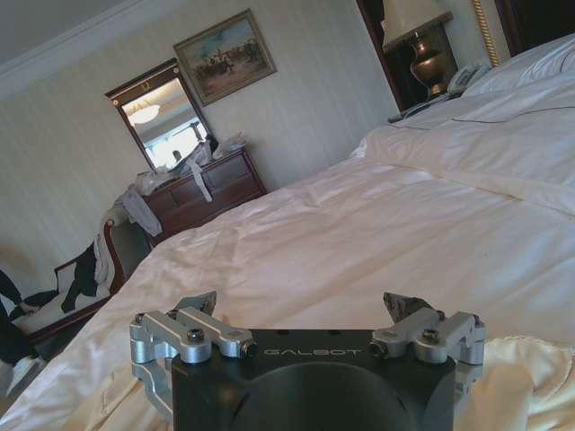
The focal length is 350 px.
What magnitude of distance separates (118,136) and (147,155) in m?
0.354

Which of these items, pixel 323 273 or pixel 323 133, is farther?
pixel 323 133

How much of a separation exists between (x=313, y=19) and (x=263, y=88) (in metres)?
0.805

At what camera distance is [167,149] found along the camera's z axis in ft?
11.401

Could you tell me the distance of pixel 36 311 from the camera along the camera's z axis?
10.971 ft

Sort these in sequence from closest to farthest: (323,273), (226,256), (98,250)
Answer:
(323,273) < (226,256) < (98,250)

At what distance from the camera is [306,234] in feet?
2.780

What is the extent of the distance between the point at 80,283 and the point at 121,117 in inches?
63.31

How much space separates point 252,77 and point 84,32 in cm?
159.1

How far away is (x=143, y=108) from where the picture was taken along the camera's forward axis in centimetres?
338.4

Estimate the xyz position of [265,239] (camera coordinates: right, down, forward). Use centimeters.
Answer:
(-5.1, 5.6, 96.7)

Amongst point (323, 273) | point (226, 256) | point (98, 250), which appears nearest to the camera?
point (323, 273)

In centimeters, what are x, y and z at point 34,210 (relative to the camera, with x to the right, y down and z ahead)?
(-254.8, -8.8, 355.5)

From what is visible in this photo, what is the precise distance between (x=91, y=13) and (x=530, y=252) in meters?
3.811

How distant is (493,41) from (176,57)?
104.95 inches

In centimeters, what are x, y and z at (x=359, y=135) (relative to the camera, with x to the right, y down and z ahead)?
(78.1, -86.6, 361.7)

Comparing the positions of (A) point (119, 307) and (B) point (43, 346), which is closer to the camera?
(A) point (119, 307)

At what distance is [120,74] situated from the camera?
3.340 m

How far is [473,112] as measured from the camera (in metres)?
0.906

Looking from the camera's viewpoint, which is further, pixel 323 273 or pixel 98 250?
pixel 98 250

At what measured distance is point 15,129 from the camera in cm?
337.7

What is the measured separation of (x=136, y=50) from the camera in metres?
3.305

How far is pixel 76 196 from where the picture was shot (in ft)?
11.659
